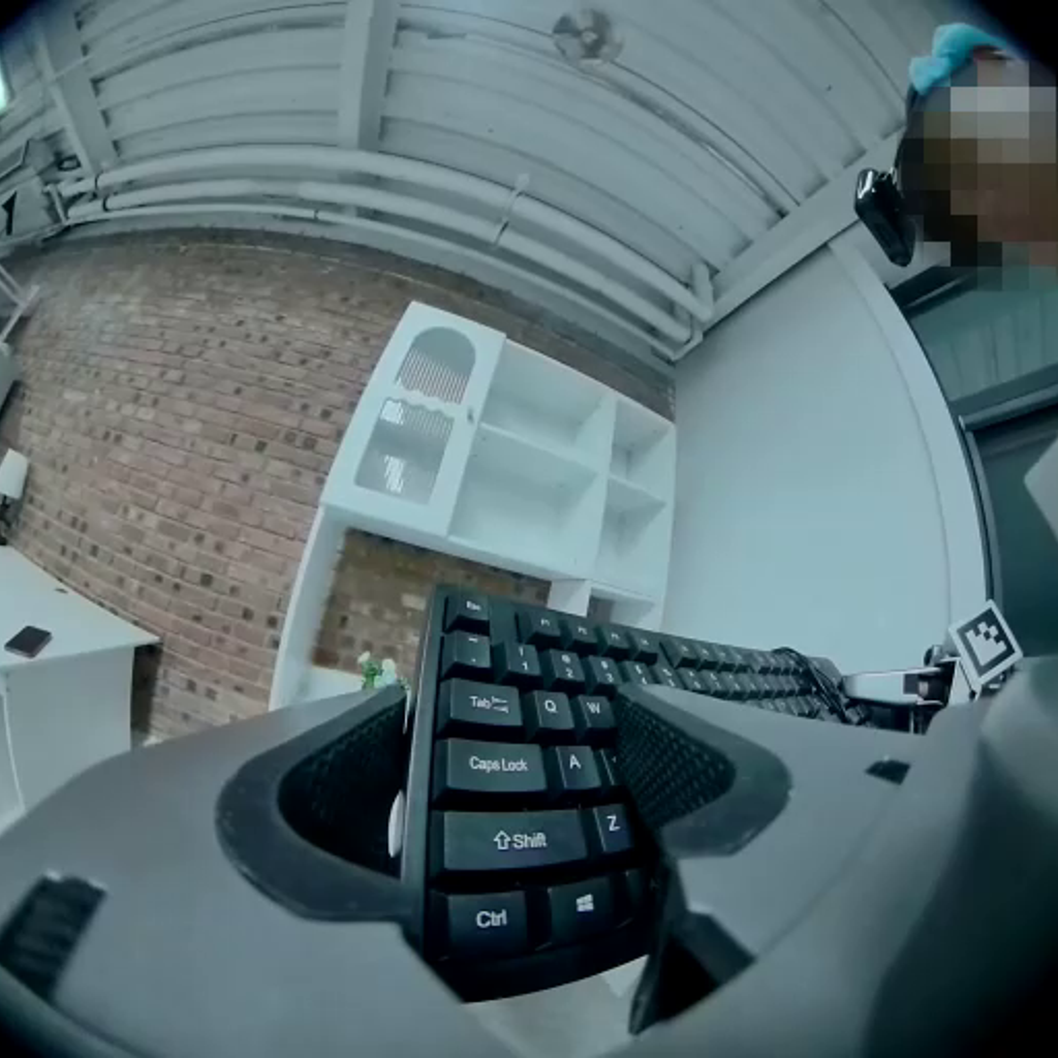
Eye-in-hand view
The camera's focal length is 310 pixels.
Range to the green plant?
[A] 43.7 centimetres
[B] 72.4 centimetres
[B] 72.4 centimetres
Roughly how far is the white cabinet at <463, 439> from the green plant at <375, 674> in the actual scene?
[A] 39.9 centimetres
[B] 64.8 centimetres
[B] 64.8 centimetres
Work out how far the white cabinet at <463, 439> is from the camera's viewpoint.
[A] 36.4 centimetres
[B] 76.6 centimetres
[B] 76.6 centimetres
